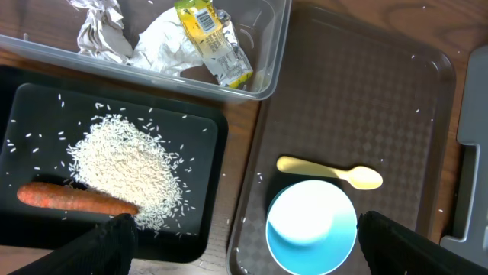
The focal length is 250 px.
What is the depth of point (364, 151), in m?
0.374
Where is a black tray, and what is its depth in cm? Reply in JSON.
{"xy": [34, 228], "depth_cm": 29.6}
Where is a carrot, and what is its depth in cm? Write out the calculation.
Position in the image: (43, 195)
Endpoints: (76, 210), (79, 189)
Apparent size = sqrt((79 - 76)**2 + (210 - 189)**2) = 21 px
Actual size ~ 2.4 cm
Depth = focal length * actual size / apparent size = 250 * 2.4 / 21 = 28.6 cm
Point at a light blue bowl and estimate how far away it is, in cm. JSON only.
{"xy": [310, 249], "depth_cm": 34.5}
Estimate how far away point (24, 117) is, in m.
0.299
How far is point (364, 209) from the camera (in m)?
0.371
